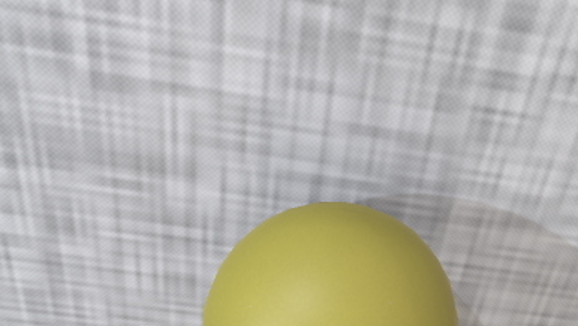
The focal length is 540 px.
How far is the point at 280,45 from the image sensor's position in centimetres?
14.7

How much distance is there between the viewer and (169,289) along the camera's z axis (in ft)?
0.608

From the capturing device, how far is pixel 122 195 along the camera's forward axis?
0.172 metres

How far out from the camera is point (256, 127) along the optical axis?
6.18 inches

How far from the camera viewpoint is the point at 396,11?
138 millimetres

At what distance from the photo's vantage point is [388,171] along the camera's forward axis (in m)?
0.156

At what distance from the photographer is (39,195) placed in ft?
0.579
